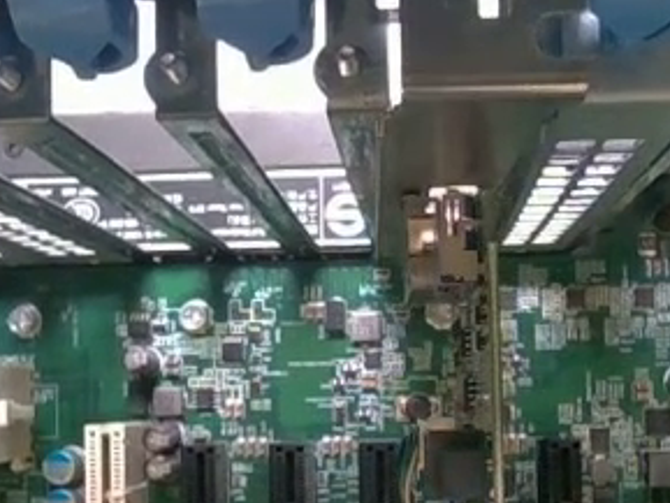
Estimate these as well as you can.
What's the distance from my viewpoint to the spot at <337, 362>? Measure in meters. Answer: The camera is 0.214 meters from the spot at <337, 362>.
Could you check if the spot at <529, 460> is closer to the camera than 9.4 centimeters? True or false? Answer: False.
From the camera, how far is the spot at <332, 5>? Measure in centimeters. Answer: The depth is 10.9 centimeters.
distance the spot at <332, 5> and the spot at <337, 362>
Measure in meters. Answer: 0.118 meters
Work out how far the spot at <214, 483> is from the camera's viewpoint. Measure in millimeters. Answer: 209 millimeters, roughly.
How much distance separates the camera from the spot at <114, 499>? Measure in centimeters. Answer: Its depth is about 20.0 centimeters.
